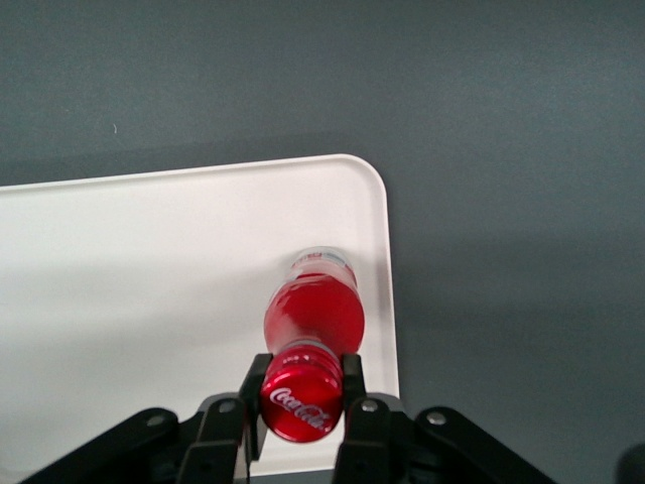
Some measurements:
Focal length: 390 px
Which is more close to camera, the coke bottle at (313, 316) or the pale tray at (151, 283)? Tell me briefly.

The coke bottle, I think.

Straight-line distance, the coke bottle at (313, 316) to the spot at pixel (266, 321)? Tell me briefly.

3.3 cm

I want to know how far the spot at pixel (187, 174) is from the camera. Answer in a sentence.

I'd say 29.7 cm.

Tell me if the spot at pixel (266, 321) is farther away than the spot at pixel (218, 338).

no

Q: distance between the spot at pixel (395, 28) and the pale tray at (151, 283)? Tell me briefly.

Around 27.1 cm.

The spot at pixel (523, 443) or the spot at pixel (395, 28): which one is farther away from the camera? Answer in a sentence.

The spot at pixel (523, 443) is more distant.

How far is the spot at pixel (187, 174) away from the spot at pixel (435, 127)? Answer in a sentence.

It's about 19.3 cm.

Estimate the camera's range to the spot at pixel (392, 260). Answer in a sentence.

That's 31.3 cm.

